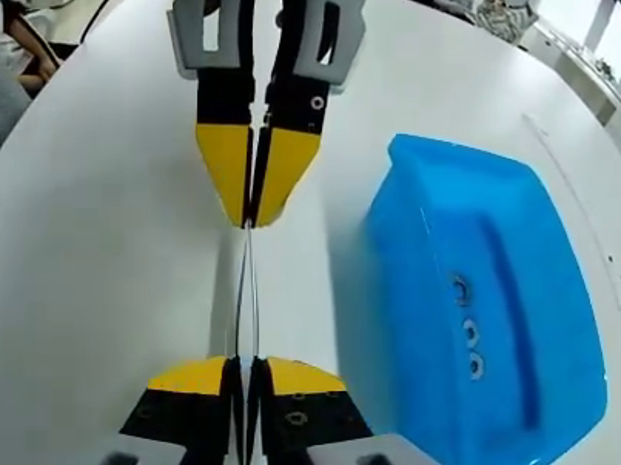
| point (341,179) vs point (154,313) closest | Point (154,313) |
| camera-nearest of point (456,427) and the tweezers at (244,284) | Point (456,427) |
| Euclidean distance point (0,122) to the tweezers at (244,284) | 24 centimeters |
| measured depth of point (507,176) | 19 centimeters |
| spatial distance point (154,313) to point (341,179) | 13 centimeters |
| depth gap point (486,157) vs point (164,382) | 9 centimeters |
